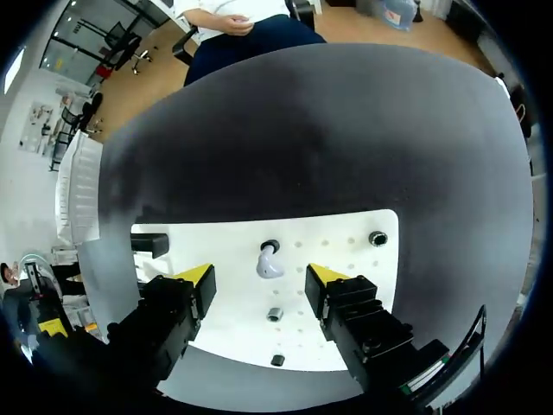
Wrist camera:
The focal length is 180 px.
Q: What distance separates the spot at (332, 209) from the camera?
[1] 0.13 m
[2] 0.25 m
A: [1]
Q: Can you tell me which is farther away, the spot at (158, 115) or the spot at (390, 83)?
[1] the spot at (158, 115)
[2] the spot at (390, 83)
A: [1]
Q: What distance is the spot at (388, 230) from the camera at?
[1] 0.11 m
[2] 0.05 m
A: [1]
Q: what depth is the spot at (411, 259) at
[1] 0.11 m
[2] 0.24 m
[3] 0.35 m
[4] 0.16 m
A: [1]
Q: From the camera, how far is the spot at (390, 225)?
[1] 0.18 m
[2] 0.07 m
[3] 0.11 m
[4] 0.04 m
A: [3]
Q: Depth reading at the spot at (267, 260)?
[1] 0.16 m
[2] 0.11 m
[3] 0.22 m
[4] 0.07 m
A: [2]
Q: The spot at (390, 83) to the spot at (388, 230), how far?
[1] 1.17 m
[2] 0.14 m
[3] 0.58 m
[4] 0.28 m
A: [2]
